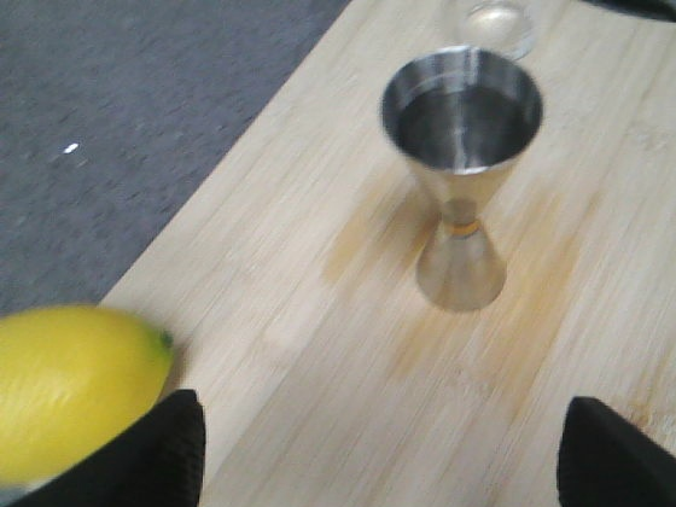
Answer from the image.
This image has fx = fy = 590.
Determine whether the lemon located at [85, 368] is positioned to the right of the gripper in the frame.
No

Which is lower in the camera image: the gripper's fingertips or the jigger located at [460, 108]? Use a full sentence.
The gripper's fingertips are lower in the camera image.

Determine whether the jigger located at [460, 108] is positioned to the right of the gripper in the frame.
Yes

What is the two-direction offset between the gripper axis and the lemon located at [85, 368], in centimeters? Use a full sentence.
It's 10.3 centimeters left and 3.5 centimeters down in the gripper's frame.

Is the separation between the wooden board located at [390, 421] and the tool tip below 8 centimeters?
No

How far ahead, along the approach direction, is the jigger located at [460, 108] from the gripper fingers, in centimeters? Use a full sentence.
The approach depth from the fingertips to the jigger located at [460, 108] is about 10.1 centimeters.

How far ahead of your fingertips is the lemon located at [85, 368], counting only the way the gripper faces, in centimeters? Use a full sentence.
Along the tool axis, the lemon located at [85, 368] sits beyond the tool tip by 8.6 centimeters.

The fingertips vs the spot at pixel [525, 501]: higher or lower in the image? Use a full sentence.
In the image, the fingertips appear higher than the spot at pixel [525, 501].

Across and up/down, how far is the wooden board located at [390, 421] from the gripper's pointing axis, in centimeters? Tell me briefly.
Shift 0.3 centimeters right and 7.5 centimeters down.

